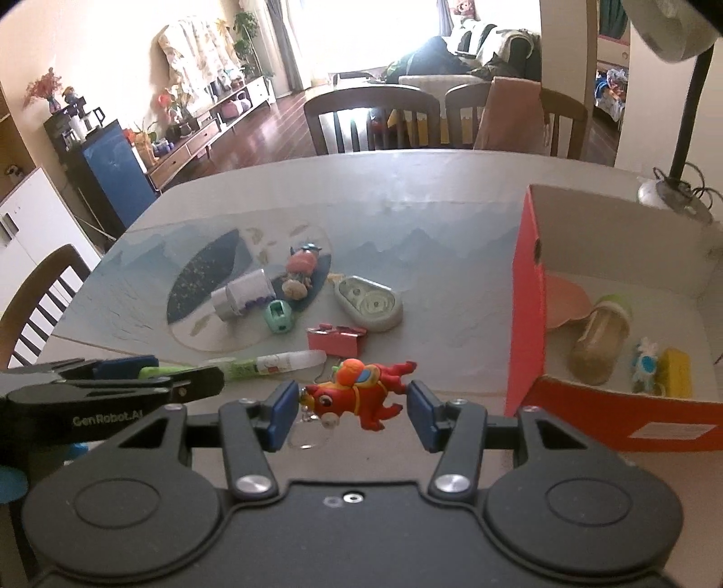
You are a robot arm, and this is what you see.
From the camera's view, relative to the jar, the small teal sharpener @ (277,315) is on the left.
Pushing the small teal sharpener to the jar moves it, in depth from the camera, closer
